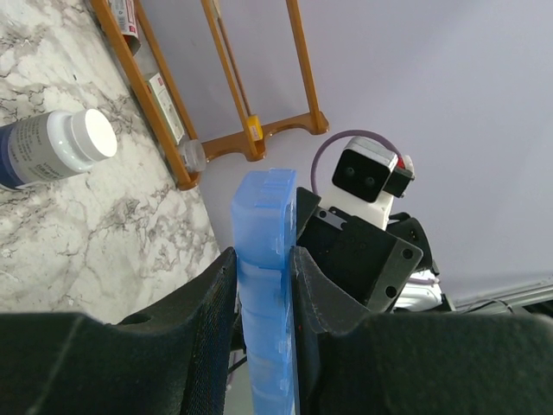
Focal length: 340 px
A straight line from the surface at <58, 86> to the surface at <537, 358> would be 450 millimetres long.
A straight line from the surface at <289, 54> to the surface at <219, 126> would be 221 millimetres long.
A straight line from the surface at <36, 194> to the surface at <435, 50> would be 762 millimetres long.
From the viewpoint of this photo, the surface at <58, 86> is 363 millimetres away.
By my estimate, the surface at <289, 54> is 732 millimetres from the camera.
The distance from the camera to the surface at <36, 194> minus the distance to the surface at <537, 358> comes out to 265 millimetres.
